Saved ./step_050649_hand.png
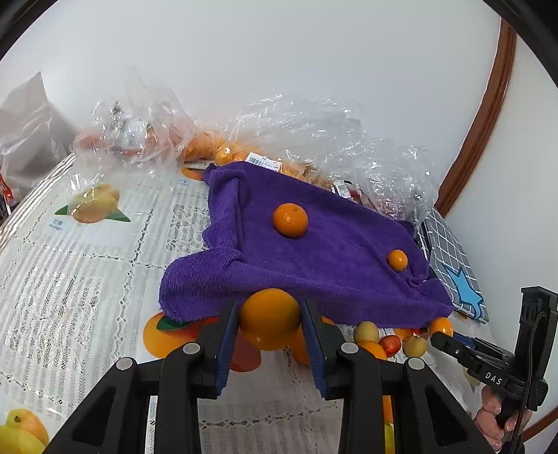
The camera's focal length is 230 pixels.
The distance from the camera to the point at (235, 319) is 10 cm.
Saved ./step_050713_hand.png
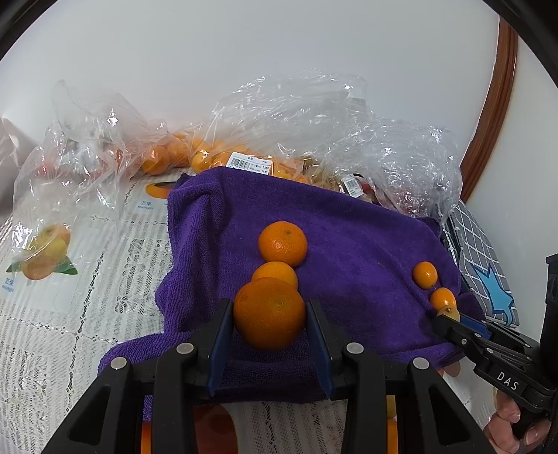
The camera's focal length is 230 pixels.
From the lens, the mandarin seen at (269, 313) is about 10 cm away.
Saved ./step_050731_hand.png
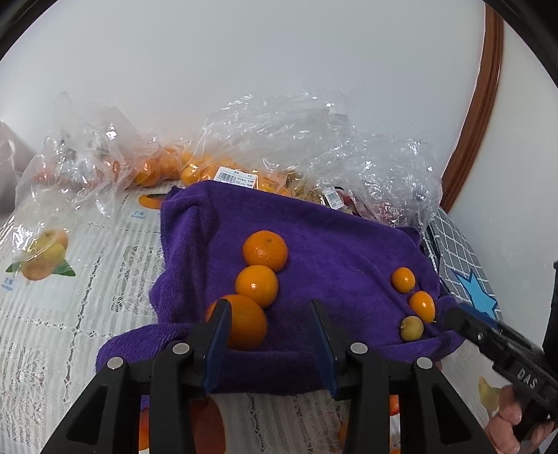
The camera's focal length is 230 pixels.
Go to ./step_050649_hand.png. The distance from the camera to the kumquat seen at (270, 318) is 11 cm.
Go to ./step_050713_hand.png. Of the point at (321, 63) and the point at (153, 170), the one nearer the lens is the point at (153, 170).
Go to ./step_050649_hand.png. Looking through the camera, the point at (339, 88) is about 42 cm away.
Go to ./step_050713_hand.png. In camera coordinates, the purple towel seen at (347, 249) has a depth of 25 cm.
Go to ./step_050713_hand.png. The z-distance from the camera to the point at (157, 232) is 19 cm.
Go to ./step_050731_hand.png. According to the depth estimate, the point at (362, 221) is 32 cm from the camera.
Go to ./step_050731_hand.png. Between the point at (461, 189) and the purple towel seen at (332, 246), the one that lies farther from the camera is the point at (461, 189).
